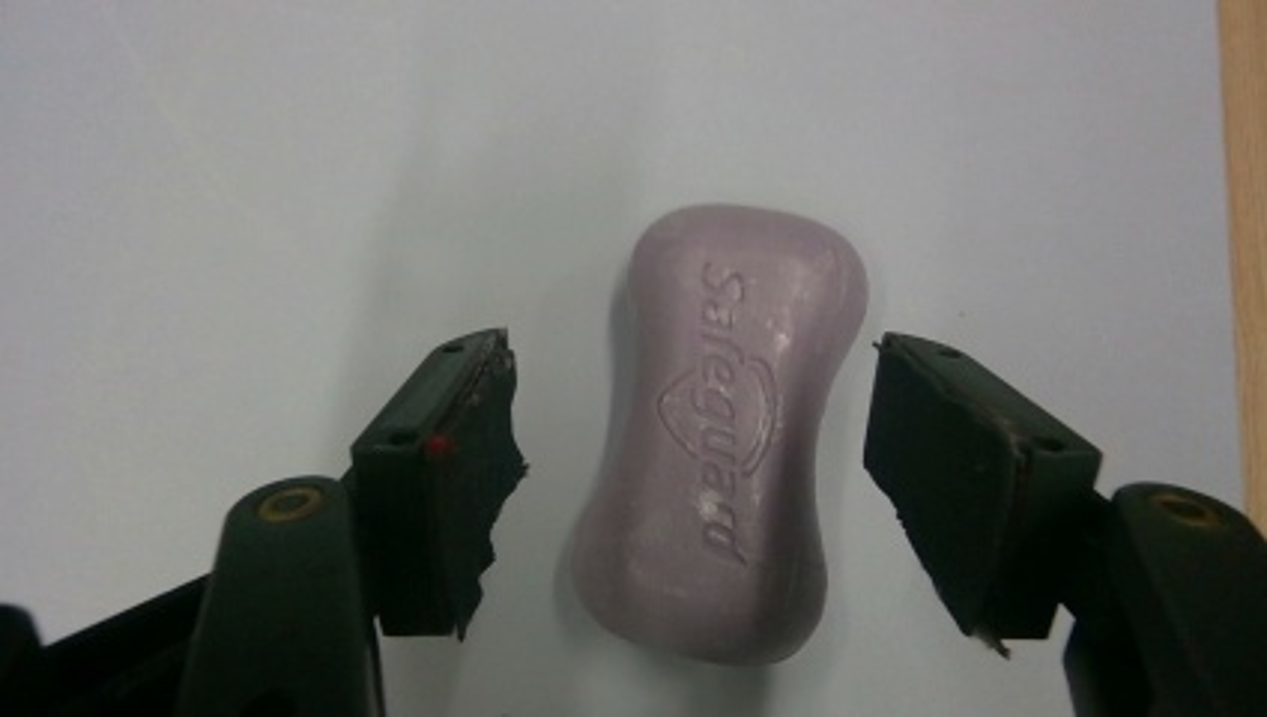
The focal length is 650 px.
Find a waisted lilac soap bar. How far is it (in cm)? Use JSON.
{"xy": [697, 551], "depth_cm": 11.8}
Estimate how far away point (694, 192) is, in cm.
16.7
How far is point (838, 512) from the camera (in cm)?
14.8
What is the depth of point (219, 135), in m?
0.186
